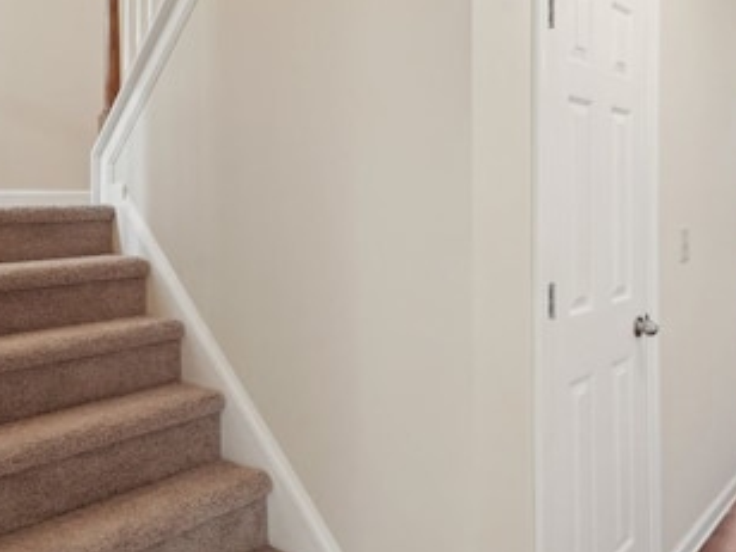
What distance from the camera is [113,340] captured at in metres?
2.20

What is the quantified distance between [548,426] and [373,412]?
1.47 ft

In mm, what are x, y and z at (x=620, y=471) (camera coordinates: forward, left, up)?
(2042, -802, -616)

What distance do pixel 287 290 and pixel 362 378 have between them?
0.36 metres

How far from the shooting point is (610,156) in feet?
6.24

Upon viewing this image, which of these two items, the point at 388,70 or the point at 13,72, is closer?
the point at 388,70

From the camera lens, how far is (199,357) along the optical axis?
90.4 inches

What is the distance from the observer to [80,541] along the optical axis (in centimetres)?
175

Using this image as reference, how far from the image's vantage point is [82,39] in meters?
3.63

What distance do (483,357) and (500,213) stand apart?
331 millimetres

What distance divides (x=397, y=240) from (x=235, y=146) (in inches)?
29.4

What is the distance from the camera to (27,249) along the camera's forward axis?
2522 millimetres

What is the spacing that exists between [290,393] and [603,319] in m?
0.93

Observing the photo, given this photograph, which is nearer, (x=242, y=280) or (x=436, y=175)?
(x=436, y=175)

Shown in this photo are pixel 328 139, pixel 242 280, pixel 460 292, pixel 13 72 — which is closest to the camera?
pixel 460 292

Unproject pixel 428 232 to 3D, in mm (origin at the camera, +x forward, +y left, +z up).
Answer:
(1532, -149, 103)

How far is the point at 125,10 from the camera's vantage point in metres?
2.77

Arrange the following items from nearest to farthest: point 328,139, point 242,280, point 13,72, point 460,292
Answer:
point 460,292 → point 328,139 → point 242,280 → point 13,72

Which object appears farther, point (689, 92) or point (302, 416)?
point (689, 92)

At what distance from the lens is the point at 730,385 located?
9.22 feet

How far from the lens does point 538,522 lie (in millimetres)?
1686

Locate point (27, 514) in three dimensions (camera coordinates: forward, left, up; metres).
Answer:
(1.87, 0.78, -0.56)

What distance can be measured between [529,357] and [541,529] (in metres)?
0.44
